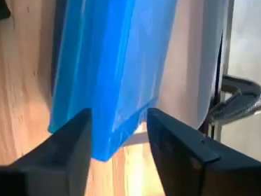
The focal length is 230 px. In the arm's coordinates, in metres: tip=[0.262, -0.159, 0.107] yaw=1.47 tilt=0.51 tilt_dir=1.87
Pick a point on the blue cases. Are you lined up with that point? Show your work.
Blue cases: pixel (113, 42)
Going straight down, the gripper lands at: (119, 116)
Offset right in the image ≈ -0.003 m
Offset up in the image ≈ 0.035 m
Image right, in the arm's axes = (cos(yaw), sin(yaw)) = (cos(1.47), sin(1.47)) = (0.101, 0.995)
Image up, in the arm's axes = (-sin(yaw), cos(yaw)) = (-0.995, 0.101)
Move = offset right · image right + offset up · image up = -0.003 · (0.101, 0.995) + 0.035 · (-0.995, 0.101) = (-0.035, 0.001) m
Goal = tip + move = (0.262, -0.159) + (-0.035, 0.001) = (0.227, -0.158) m
Distance to move = √((-0.035)² + 0.001²) = 0.035 m
Lined up (within 0.02 m)? 0.035 ≥ 0.02, so no
